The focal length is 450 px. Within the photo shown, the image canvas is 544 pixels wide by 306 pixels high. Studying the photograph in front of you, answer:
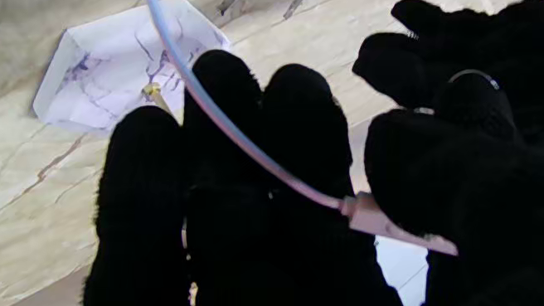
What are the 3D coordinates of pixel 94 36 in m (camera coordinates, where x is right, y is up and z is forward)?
(-0.075, 0.052, 0.207)

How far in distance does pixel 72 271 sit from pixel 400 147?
46.1 centimetres

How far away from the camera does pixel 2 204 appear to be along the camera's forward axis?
0.302m

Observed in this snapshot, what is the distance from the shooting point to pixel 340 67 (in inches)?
16.68

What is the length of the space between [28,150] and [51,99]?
57 millimetres

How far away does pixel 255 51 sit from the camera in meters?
0.308

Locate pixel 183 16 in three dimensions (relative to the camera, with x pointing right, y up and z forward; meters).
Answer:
(-0.041, 0.066, 0.221)

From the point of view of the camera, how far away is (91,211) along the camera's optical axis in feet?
1.255

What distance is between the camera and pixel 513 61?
0.182 m

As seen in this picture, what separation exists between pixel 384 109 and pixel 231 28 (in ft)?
1.429

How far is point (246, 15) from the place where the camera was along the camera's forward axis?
266 millimetres

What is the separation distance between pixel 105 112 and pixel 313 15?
0.491 ft

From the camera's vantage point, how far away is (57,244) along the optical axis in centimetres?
40.0

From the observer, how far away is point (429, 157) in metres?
0.078

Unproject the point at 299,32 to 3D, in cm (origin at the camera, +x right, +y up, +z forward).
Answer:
(2.1, 8.6, 31.9)

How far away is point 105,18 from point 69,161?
0.394 feet

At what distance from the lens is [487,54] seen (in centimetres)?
18.8
